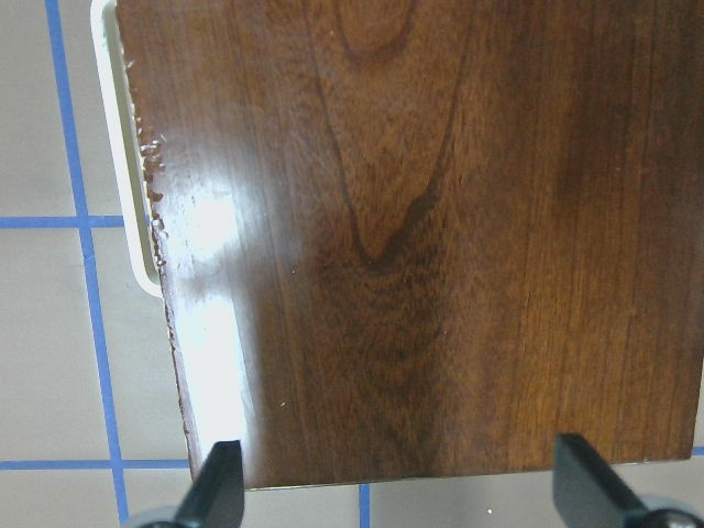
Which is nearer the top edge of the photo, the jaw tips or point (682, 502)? the jaw tips
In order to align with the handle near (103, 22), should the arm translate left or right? left
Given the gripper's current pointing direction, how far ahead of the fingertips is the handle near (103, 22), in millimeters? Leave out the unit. 117
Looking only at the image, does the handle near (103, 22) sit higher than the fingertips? yes
